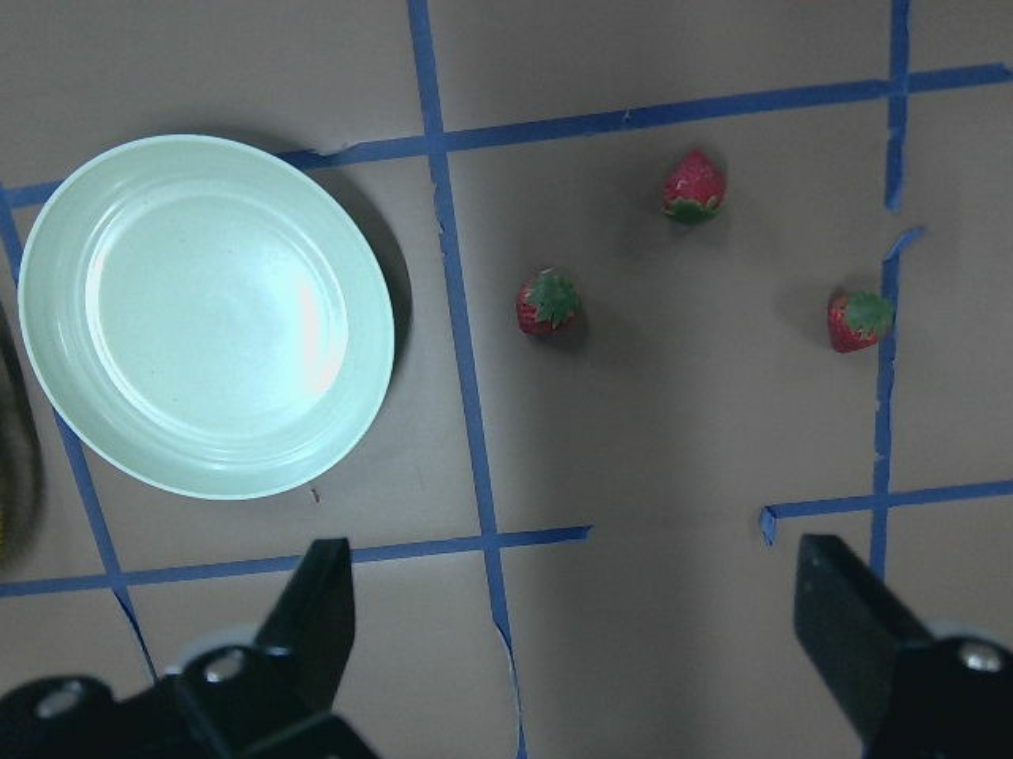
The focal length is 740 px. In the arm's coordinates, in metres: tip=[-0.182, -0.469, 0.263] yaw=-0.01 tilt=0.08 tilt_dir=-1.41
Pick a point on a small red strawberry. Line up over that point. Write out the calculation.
Small red strawberry: pixel (694, 188)
Where the gripper would land: (544, 326)
Offset right in the picture ≈ 0.074 m
Offset up in the picture ≈ 0.067 m
Picture right, in the arm's axes = (cos(yaw), sin(yaw)) = (cos(-0.01), sin(-0.01)) = (1.000, -0.010)
Picture up, in the arm's axes = (-sin(yaw), cos(yaw)) = (0.010, 1.000)
Move = offset right * picture right + offset up * picture up = 0.074 * (1.000, -0.010) + 0.067 * (0.010, 1.000) = (0.075, 0.066) m
New position = tip + move = (-0.182, -0.469) + (0.075, 0.066) = (-0.107, -0.403) m
Length of the move = sqrt(0.075^2 + 0.066^2) = 0.100 m
Lined up before moving (within 0.02 m)? 0.100 >= 0.02, so no
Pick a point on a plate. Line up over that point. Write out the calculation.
Plate: pixel (206, 301)
Where the gripper would land: (544, 326)
Offset right in the picture ≈ -0.183 m
Offset up in the picture ≈ 0.012 m
Picture right, in the arm's axes = (cos(yaw), sin(yaw)) = (cos(-0.01), sin(-0.01)) = (1.000, -0.010)
Picture up, in the arm's axes = (-sin(yaw), cos(yaw)) = (0.010, 1.000)
Move = offset right * picture right + offset up * picture up = -0.183 * (1.000, -0.010) + 0.012 * (0.010, 1.000) = (-0.183, 0.014) m
New position = tip + move = (-0.182, -0.469) + (-0.183, 0.014) = (-0.365, -0.455) m
Length of the move = sqrt((-0.183)^2 + 0.014^2) = 0.184 m
Lined up before moving (within 0.02 m)? 0.184 >= 0.02, so no
